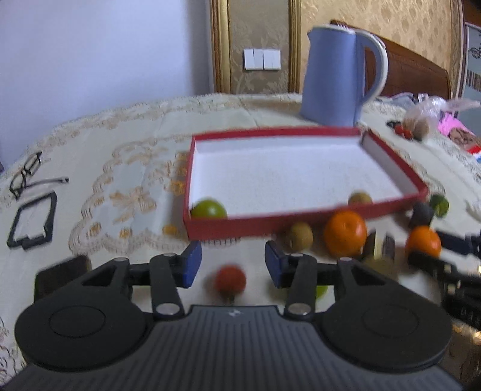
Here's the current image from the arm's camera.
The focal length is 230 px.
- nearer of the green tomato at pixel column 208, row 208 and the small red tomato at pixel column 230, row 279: small red tomato
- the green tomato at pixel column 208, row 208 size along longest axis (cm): 3
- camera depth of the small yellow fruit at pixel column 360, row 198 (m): 0.22
